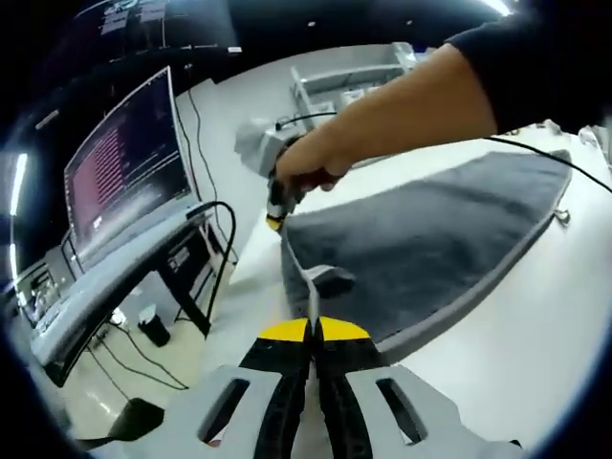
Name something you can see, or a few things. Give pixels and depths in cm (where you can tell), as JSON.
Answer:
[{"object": "monitor", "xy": [124, 163]}, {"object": "white table", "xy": [516, 354]}, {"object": "grey towel", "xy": [430, 249], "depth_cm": 18.1}]

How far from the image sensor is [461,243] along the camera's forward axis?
173 millimetres

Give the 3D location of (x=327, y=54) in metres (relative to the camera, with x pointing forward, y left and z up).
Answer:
(2.235, -0.276, 2.658)

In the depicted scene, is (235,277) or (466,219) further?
(235,277)

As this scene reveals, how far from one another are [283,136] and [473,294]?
0.887 ft

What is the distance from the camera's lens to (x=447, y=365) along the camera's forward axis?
7.8cm

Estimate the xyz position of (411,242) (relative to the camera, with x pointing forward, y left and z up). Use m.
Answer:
(0.207, -0.114, -0.015)

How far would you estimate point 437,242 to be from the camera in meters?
0.185

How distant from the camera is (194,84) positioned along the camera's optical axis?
1.951 m

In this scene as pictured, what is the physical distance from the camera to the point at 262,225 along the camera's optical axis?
62.1 cm

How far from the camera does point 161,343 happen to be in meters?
1.271

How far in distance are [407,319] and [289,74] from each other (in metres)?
3.138

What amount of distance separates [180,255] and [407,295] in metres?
2.146

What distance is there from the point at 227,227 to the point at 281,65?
243.5 centimetres

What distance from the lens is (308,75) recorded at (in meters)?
2.308

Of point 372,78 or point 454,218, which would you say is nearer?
point 454,218

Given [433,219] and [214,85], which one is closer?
[433,219]

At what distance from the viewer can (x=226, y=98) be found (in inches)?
86.15
